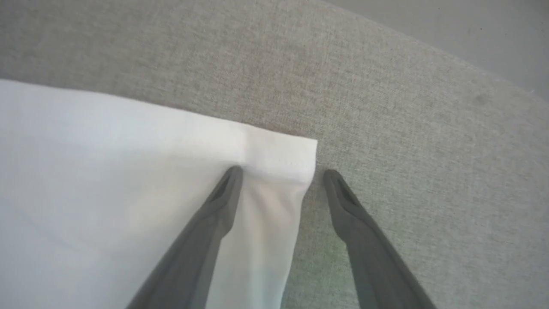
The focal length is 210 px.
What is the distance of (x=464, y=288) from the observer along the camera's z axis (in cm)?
11.4

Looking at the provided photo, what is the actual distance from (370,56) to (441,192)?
0.084 metres

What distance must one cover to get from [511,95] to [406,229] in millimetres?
117

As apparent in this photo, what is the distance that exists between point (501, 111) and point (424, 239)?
0.097 m

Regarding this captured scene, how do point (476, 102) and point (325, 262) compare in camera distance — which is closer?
point (325, 262)

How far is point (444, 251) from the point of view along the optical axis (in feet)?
0.367

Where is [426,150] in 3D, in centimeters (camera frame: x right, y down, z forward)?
(8.3, -0.2, 11.5)

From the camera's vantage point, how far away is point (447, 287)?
0.112m

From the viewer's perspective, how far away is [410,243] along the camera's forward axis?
0.108m

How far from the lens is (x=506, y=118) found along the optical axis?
0.415 feet

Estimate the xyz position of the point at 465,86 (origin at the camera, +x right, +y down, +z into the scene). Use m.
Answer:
(0.115, -0.041, 0.124)

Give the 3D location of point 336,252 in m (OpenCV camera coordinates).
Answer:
(0.030, 0.048, 0.102)

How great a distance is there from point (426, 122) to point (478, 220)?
6.3 cm

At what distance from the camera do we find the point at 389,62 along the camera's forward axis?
0.118 meters

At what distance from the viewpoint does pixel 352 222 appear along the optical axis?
75 mm

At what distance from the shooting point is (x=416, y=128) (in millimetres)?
115

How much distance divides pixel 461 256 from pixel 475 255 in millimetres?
11

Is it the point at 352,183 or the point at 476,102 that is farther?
the point at 476,102

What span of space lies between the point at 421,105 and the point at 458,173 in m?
0.043

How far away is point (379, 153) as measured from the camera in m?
0.108
